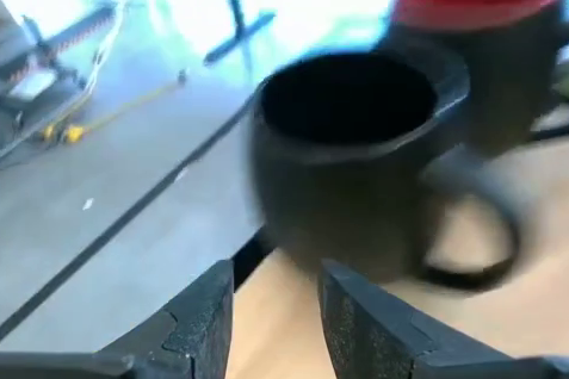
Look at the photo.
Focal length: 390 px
| offset from gripper axis to the red-lined mug seen at <474, 36> | right: 0.11 m, up: 0.07 m |
| offset from gripper axis to the black-lined mug seen at <354, 155> | right: 0.03 m, up: 0.02 m |
| the black-lined mug seen at <354, 155> along-axis offset from fingertips | 0.04 m |
